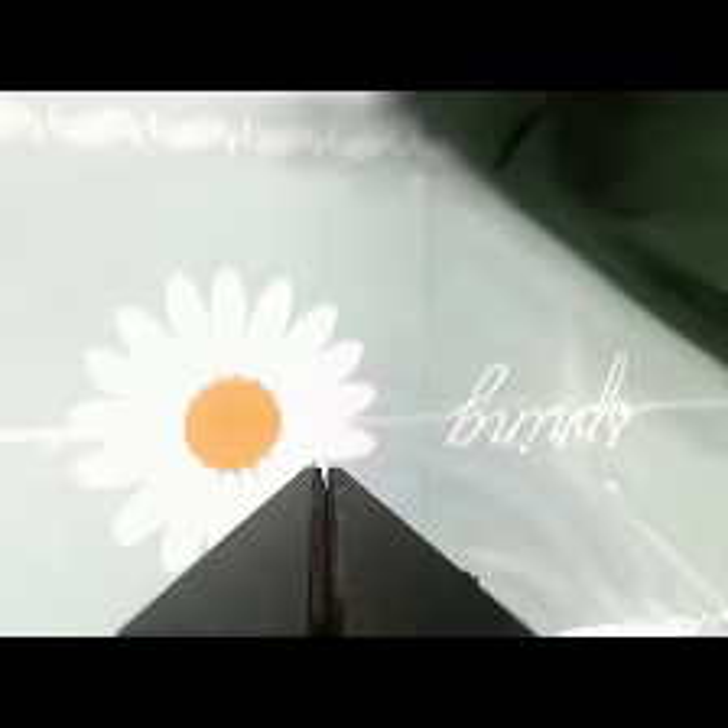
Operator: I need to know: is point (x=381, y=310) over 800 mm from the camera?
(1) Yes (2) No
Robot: (2) No
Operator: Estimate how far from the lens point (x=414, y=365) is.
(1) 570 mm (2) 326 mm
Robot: (2) 326 mm
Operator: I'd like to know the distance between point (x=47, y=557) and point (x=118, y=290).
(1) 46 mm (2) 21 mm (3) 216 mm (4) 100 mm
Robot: (4) 100 mm
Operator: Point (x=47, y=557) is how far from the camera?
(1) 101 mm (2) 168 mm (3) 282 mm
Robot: (3) 282 mm
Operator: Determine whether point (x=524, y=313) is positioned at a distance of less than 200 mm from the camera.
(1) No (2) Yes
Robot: (1) No
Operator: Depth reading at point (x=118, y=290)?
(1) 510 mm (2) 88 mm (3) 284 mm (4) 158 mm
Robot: (3) 284 mm
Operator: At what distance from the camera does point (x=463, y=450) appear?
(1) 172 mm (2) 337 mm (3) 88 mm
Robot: (2) 337 mm
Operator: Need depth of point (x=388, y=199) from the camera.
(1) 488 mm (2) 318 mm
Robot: (2) 318 mm
